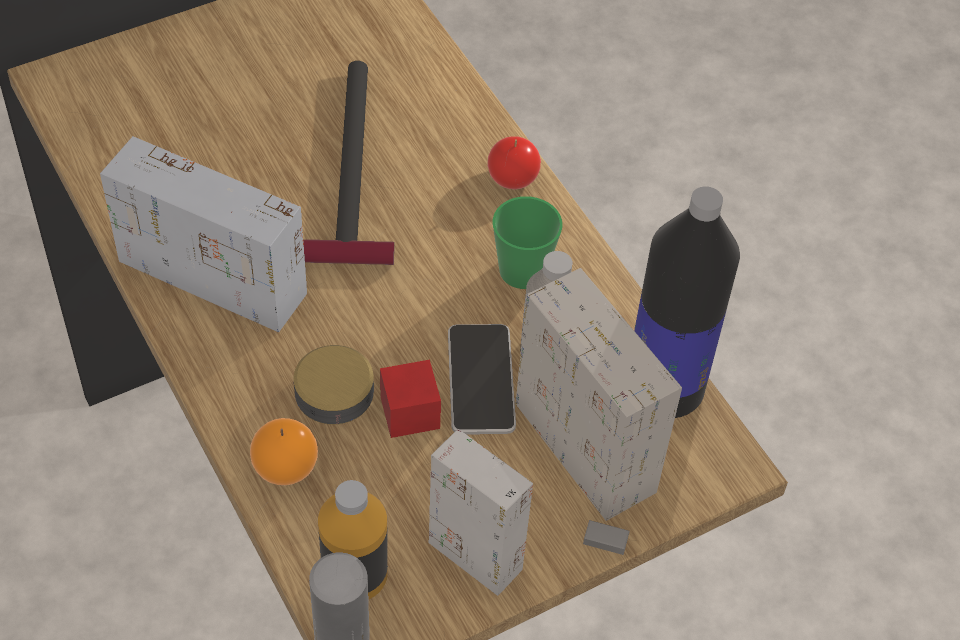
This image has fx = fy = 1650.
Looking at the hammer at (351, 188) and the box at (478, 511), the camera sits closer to the box.
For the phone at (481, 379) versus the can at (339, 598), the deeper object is the phone.
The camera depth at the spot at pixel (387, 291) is 6.1 feet.
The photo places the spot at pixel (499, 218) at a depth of 6.1 feet.
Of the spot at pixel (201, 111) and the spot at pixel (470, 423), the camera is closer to the spot at pixel (470, 423).
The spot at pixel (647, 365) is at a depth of 5.2 feet.
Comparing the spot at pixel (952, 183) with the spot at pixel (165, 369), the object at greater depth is the spot at pixel (952, 183).
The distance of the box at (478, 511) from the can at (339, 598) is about 0.5 feet.
